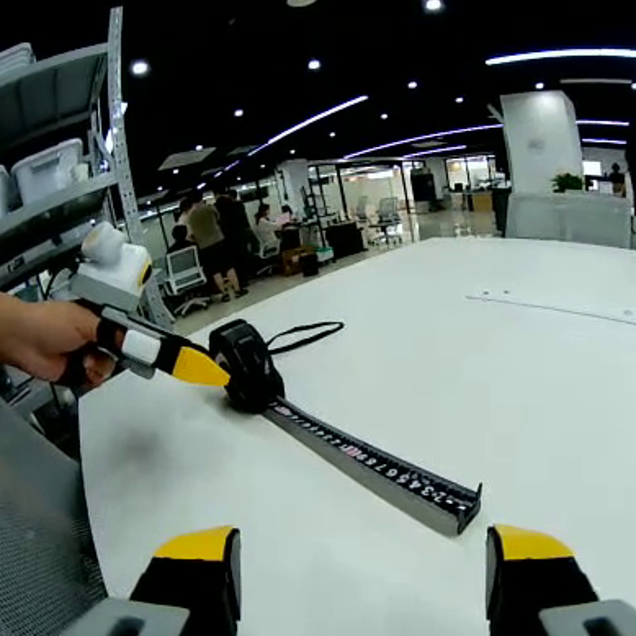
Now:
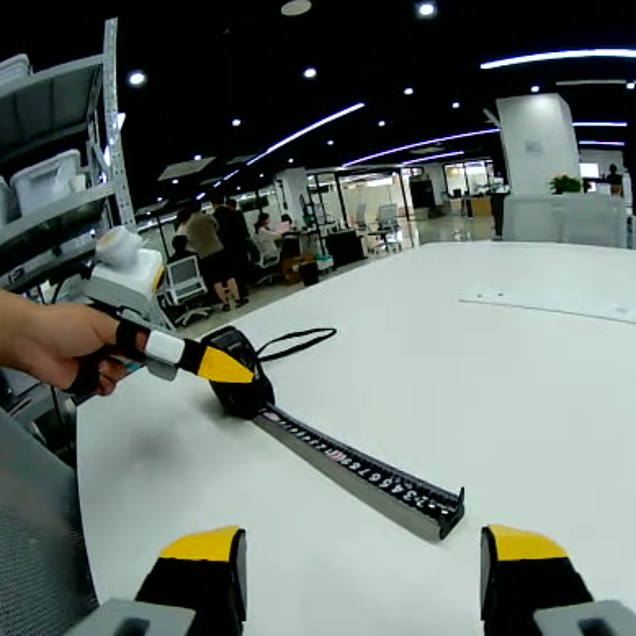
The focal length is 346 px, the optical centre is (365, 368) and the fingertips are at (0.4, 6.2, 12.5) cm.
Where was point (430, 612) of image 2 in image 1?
[441, 609]
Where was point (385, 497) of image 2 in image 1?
[402, 493]
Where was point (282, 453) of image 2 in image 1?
[295, 448]
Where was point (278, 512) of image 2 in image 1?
[288, 508]
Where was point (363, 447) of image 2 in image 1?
[377, 442]
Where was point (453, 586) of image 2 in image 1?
[462, 584]
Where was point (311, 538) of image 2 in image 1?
[327, 534]
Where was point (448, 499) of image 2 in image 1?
[466, 495]
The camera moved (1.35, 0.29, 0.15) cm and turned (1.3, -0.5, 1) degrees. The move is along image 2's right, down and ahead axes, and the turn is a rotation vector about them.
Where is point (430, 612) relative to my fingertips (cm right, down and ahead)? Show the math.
Match in image 1: (441, 609)
Lens distortion: too large to triangulate
Depth by eye ≈ 13.4 cm
Right of the camera ≈ 3.1 cm
Down from the camera ≈ 11.7 cm
From the fingertips = (right, down, depth) - fingertips = (3.1, 11.7, 13.4) - (0.4, 6.2, 12.5) = (2.7, 5.5, 0.9) cm
Is that point where the fingertips would close? no
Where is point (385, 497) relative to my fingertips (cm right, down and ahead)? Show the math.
Match in image 1: (402, 493)
Lens distortion: small
With the camera's turn undone = (402, 493) rotated by (-1.3, 0.5, -1) degrees = (408, 501)
Parallax in x = 408 - 385 = 23 px
Pixels from centre = 408 - 365 = 43 px
Depth = (focal length * move right - pixels from centre * move ahead) / parallax = (346 * 1.35 - 43 * 0.15) / 23 = (467.1 - 6.45) / 23 = 460.65 / 23 = 20.0 cm
Right of the camera ≈ 1.2 cm
Down from the camera ≈ 7.9 cm
From the fingertips = (right, down, depth) - fingertips = (1.2, 7.9, 20.0) - (0.4, 6.2, 12.5) = (0.8, 1.7, 7.5) cm
Is that point where the fingertips would close? no
